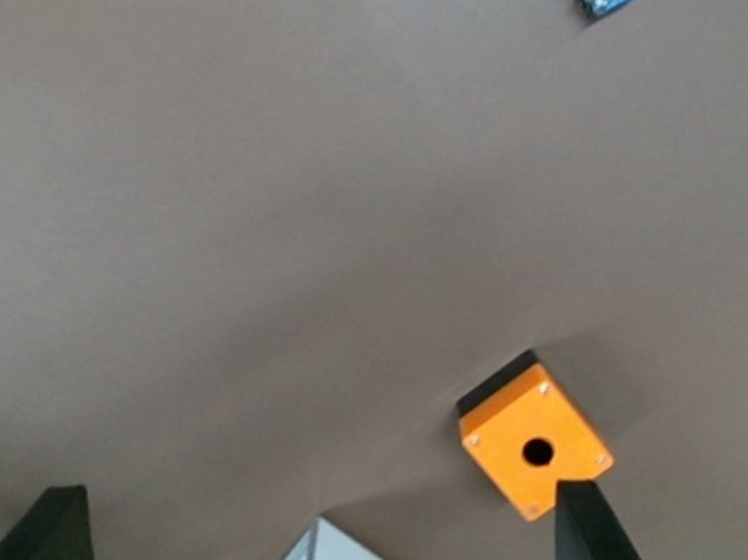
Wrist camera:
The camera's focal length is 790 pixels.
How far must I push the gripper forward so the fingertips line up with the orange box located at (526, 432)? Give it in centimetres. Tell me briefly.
Something like 35.1 cm.

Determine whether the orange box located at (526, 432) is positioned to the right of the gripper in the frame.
yes

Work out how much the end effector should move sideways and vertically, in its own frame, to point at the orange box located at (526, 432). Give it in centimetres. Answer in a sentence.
Shift 11.6 cm right and 13.1 cm down.

